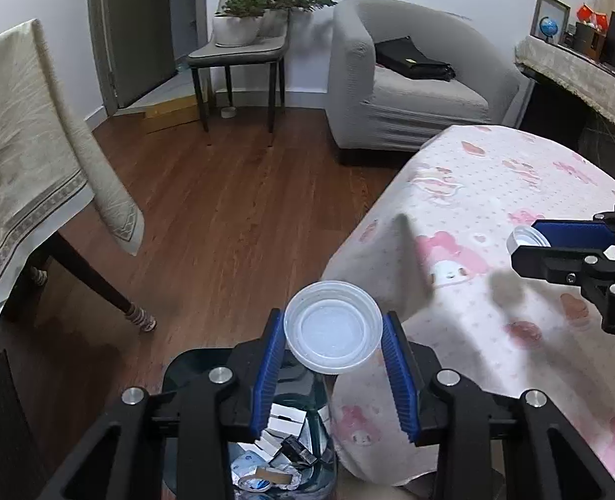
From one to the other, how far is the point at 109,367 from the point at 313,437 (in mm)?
528

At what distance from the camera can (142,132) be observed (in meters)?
1.455

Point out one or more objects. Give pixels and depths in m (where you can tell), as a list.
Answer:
- large clear plastic lid [333, 334]
- beige cloth [3, 150]
- dark bin [281, 463]: 0.477 m
- chair [243, 52]: 0.989 m
- grey armchair [410, 81]: 0.961 m

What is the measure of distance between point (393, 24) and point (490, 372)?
148.3 cm

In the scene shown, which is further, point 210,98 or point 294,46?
point 210,98

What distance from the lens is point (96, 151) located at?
1.169 feet

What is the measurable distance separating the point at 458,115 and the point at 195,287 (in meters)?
1.052

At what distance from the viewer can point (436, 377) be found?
73mm

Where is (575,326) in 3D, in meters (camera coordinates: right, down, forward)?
(0.185, 0.056, 0.147)

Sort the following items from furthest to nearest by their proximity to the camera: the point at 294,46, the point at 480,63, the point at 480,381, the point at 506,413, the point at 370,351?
the point at 294,46 > the point at 480,63 > the point at 480,381 > the point at 370,351 > the point at 506,413

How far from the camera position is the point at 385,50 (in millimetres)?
1075

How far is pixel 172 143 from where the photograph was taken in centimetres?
133.7

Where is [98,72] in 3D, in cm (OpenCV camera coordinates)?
(-144.3, -115.8, 142.3)

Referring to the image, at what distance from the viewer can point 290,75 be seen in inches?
57.42

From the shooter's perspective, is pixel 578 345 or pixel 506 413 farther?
pixel 578 345

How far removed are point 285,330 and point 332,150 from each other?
1240mm

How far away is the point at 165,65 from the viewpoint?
2.083 m

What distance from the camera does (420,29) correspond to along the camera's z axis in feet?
3.542
